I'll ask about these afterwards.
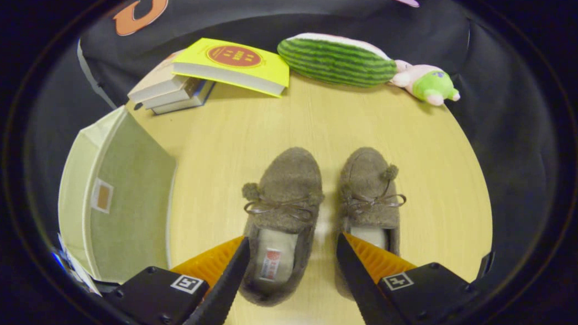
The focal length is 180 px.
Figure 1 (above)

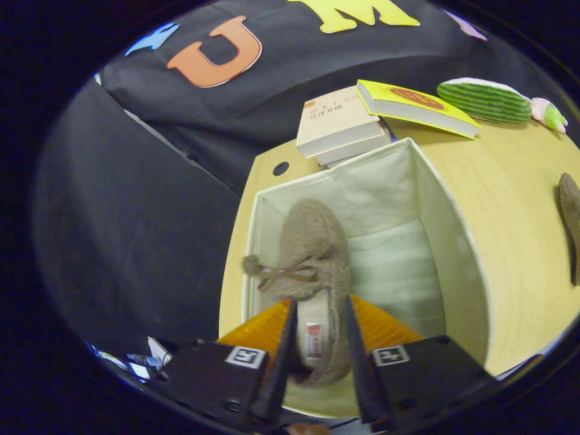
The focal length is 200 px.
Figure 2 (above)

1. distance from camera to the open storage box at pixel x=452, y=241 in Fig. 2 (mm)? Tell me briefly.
Roughly 119 millimetres from the viewpoint.
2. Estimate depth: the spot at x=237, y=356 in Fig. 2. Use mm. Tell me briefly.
57 millimetres.
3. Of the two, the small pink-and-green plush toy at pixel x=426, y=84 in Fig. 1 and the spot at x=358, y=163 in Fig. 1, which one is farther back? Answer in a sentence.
The small pink-and-green plush toy at pixel x=426, y=84 in Fig. 1, it's more distant.
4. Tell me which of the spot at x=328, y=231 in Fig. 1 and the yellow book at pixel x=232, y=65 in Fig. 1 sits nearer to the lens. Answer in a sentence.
Pretty sure it's the spot at x=328, y=231 in Fig. 1.
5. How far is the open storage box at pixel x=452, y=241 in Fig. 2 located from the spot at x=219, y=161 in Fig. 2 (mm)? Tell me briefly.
Looks like 882 millimetres.
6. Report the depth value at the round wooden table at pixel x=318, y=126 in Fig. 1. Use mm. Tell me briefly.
Depth: 331 millimetres.
